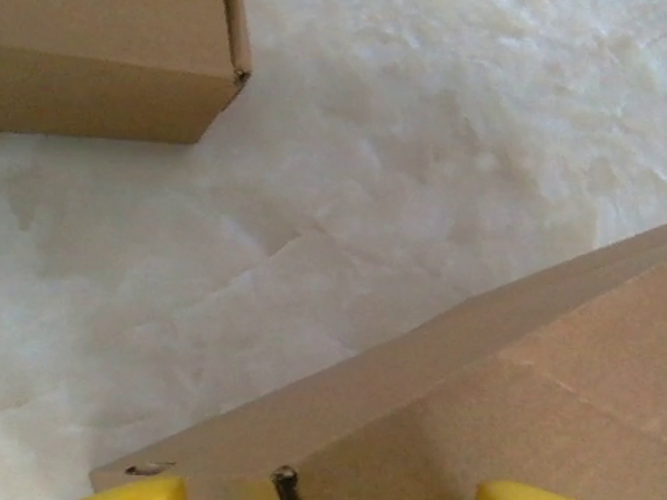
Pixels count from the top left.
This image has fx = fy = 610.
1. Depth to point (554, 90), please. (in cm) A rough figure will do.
40 centimeters
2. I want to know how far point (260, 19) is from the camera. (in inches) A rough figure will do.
12 inches
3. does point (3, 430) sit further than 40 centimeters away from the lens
no
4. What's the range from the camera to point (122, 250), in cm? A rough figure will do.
23 centimeters
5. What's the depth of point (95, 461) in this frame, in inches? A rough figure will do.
8 inches
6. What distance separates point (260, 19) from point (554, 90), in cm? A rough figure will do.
21 centimeters
